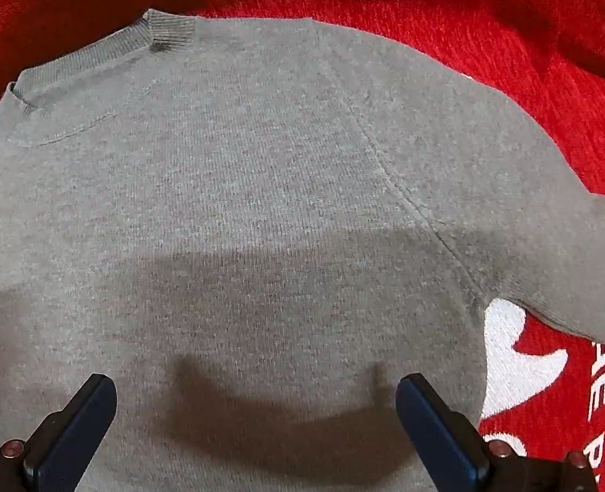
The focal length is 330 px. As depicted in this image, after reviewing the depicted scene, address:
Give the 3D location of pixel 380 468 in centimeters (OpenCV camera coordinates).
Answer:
(4.4, 10.9, 13.8)

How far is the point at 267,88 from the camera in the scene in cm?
18.9

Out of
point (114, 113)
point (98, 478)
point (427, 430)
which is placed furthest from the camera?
point (114, 113)

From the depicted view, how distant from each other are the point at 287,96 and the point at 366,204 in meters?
0.08

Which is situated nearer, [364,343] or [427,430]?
[427,430]

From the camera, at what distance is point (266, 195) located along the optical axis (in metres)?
0.17

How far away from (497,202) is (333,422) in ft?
0.51

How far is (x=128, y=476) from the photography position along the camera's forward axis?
133 mm

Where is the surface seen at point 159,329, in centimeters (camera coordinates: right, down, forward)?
(-7.1, 4.1, 15.1)

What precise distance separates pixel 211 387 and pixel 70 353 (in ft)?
0.28

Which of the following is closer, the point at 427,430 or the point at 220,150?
the point at 427,430

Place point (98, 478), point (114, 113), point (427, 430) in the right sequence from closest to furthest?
point (427, 430) → point (98, 478) → point (114, 113)

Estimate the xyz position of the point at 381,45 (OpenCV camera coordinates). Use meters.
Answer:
(0.061, -0.143, 0.204)

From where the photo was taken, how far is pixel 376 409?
146 millimetres

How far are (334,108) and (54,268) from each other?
7.47 inches

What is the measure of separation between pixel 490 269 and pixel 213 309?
149 millimetres

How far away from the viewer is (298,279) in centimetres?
15.9

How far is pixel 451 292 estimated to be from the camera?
0.525 ft

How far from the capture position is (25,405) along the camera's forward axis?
141mm

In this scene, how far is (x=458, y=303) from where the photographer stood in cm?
15.8

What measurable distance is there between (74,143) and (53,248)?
3.02 inches

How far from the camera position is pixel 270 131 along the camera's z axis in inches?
7.05

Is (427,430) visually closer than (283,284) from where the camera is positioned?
Yes
